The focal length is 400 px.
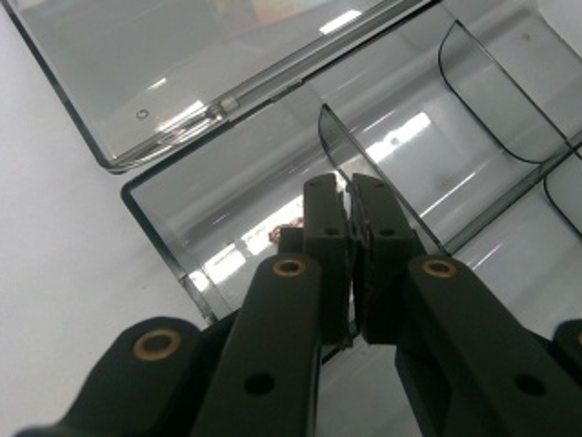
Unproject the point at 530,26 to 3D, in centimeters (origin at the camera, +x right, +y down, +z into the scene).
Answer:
(10.5, -8.4, 16.5)

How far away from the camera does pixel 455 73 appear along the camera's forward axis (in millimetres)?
157

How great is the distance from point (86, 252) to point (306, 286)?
0.313 feet

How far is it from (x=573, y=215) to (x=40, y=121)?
0.202 metres

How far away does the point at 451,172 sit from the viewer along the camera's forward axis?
147mm

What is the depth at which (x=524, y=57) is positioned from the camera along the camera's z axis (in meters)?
0.161

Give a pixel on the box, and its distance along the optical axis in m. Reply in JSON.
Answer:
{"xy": [513, 208], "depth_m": 0.144}

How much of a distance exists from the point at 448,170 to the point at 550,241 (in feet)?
0.153

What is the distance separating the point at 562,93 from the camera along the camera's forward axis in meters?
0.157

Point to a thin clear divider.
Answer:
(333, 137)

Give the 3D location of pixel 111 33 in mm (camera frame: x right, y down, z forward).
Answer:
(-67, -70, 153)

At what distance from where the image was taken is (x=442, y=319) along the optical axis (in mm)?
61

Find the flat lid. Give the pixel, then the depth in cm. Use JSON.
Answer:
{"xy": [204, 62], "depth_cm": 15.1}

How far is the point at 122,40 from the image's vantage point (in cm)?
15.2

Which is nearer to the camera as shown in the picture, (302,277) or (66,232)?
(302,277)

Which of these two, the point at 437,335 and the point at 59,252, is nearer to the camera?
the point at 437,335

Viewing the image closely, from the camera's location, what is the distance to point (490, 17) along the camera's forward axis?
0.532ft

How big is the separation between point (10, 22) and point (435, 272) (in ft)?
0.596

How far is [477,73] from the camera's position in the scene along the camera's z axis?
15.8cm

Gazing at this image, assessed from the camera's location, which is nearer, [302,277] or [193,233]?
[302,277]
